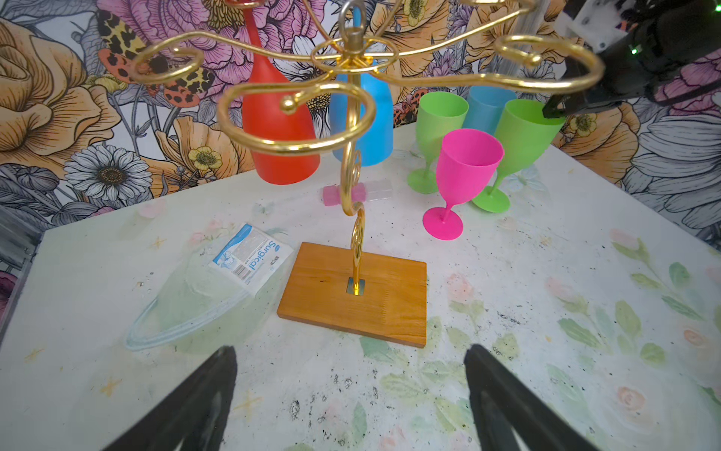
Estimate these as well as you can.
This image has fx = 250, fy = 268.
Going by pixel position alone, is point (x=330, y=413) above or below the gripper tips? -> below
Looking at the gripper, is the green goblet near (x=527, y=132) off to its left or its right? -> right
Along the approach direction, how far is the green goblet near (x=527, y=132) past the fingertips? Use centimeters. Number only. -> 32.4
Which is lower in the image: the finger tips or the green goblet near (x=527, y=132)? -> the finger tips
